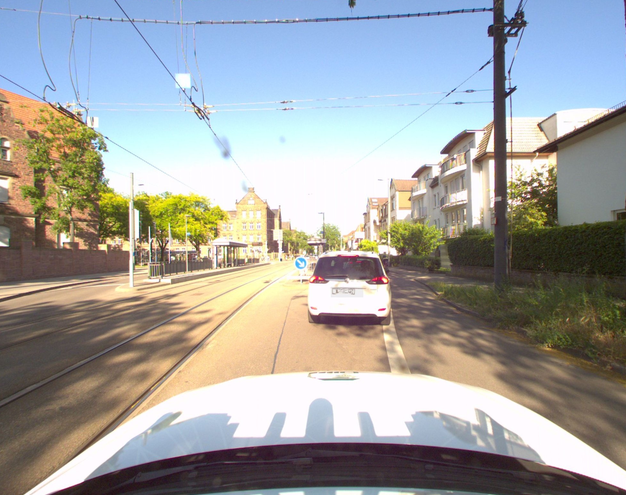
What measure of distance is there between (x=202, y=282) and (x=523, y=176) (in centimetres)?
2107

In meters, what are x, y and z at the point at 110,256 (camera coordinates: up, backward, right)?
(-0.86, -31.61, -19.67)

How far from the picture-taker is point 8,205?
32786 mm

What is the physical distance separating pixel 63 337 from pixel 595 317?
972 cm

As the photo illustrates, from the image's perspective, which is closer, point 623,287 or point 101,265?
point 623,287

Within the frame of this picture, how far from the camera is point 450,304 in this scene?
9491 mm

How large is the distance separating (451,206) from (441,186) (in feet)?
14.4

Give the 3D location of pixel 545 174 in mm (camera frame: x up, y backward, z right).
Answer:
(4610, -19393, 15027)

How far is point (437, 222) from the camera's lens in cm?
3276

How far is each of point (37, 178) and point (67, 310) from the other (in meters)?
31.1

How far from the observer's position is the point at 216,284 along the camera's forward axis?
1711cm

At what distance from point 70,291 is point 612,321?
19.2 meters

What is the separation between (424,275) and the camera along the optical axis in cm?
2122

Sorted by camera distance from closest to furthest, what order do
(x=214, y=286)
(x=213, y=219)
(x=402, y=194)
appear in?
(x=214, y=286)
(x=402, y=194)
(x=213, y=219)

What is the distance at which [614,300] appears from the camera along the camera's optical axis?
4792mm

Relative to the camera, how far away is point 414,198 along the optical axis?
125 feet

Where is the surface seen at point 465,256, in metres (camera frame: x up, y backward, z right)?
(-0.51, -16.67, 8.40)

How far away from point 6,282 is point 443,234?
3129cm

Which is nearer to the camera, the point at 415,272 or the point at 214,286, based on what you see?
the point at 214,286

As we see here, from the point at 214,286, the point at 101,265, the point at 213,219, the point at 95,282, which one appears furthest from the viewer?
the point at 213,219

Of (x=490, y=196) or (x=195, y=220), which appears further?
(x=195, y=220)

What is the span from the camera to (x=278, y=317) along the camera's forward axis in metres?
7.63

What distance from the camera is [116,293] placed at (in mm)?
13867
